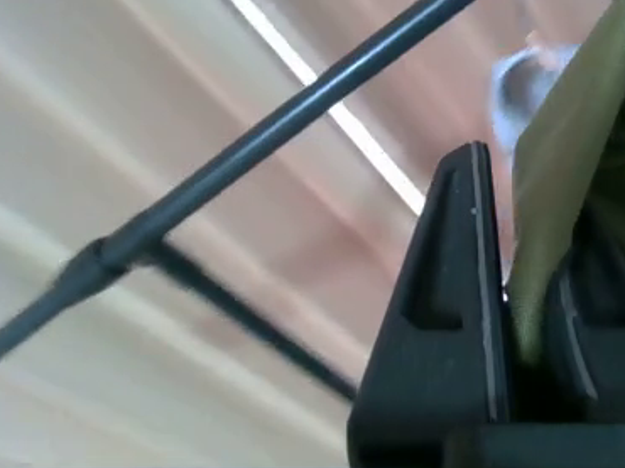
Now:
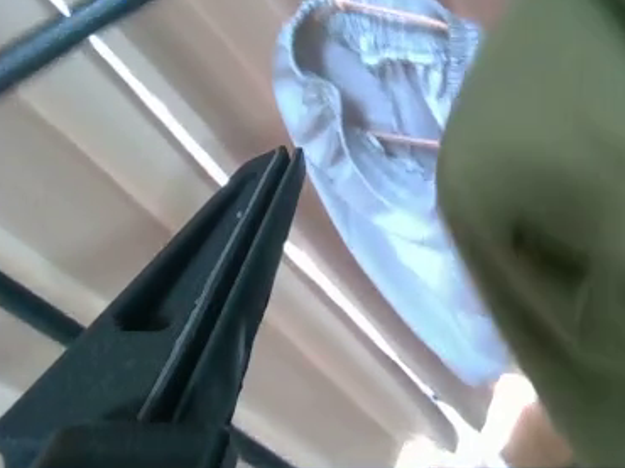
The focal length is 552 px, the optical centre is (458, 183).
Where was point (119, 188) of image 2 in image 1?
[319, 202]
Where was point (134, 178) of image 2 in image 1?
[332, 193]
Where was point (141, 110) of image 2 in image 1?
[340, 134]
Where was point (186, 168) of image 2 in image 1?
[374, 183]
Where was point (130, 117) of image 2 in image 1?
[332, 140]
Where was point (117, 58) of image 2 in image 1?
hidden
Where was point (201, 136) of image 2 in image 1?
[390, 156]
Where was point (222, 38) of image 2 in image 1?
[414, 66]
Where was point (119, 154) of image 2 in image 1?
[320, 173]
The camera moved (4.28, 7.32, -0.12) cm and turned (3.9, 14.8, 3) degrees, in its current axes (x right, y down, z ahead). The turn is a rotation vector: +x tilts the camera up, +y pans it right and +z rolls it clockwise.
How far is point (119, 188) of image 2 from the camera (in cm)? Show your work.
In image 1: (319, 202)
Lens distortion: small
Without the rotation = (319, 202) rotated by (-3.9, -14.8, -3) degrees = (154, 256)
Shift in y = 256 - 188 = 68 px
Pixels from centre = 256 - 183 = 73 px
Depth = (focal length · move down - pixels from centre · move ahead) / shift = (552 · 7.32 - 73 · (-0.12)) / 68 = (4040.64 - (-8.76)) / 68 = 4049.4 / 68 = 59.6 cm
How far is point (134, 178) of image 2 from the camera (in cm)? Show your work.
In image 1: (332, 193)
Lens distortion: small
Without the rotation = (332, 193) rotated by (-3.9, -14.8, -3) degrees = (170, 245)
Shift in y = 245 - 178 = 67 px
Pixels from centre = 245 - 183 = 62 px
Depth = (focal length · move down - pixels from centre · move ahead) / shift = (552 · 7.32 - 62 · (-0.12)) / 67 = (4040.64 - (-7.44)) / 67 = 4048.08 / 67 = 60.4 cm
